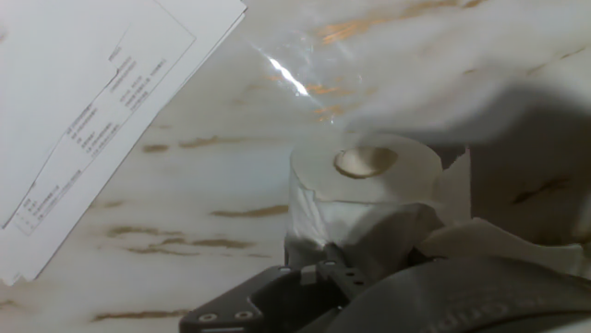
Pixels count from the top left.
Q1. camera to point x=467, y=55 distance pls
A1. That's 0.298 m.

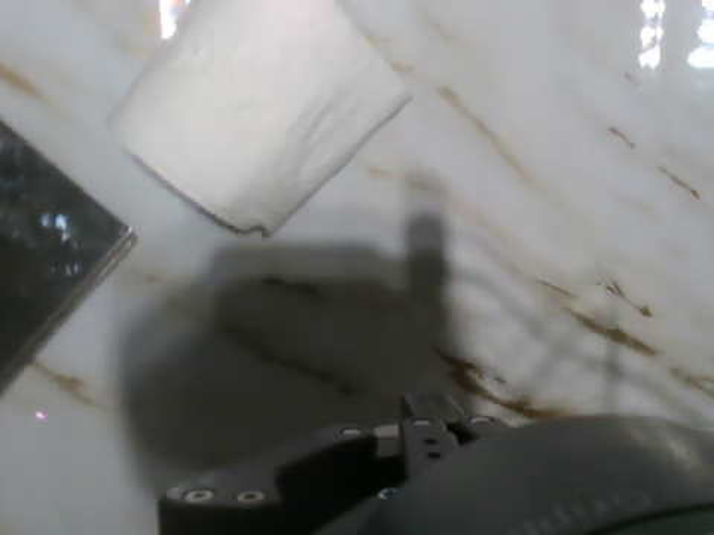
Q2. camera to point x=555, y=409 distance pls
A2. That's 0.471 m.

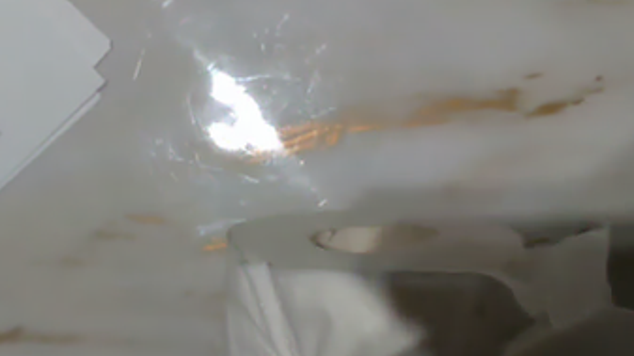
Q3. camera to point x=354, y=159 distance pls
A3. That's 0.311 m.

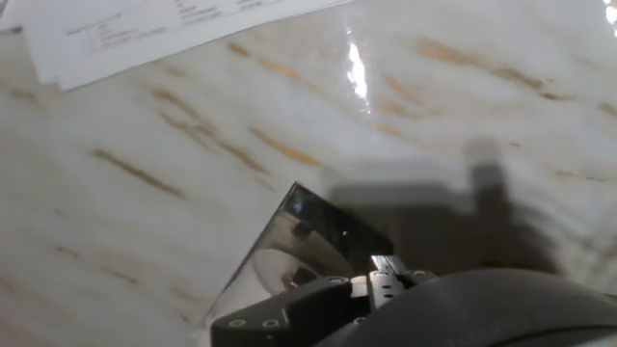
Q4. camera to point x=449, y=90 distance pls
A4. That's 0.359 m.

